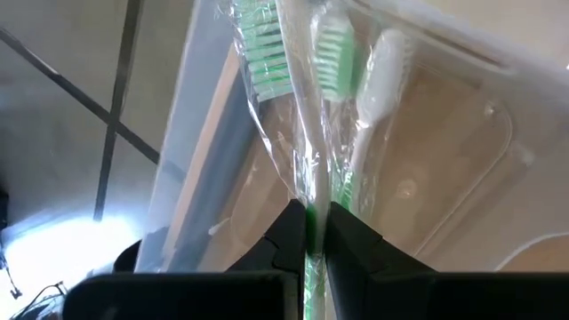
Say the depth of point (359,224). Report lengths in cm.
~8 cm

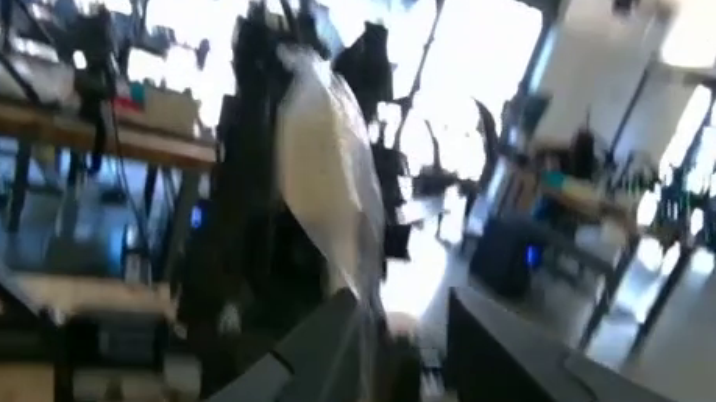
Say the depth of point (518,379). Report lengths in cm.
~7 cm

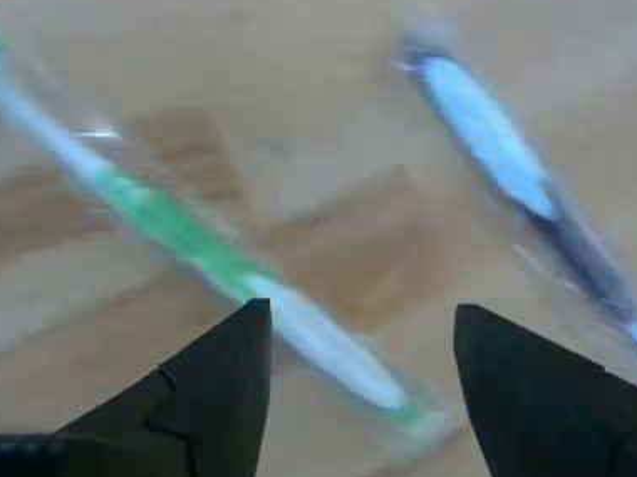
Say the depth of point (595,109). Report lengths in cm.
~18 cm

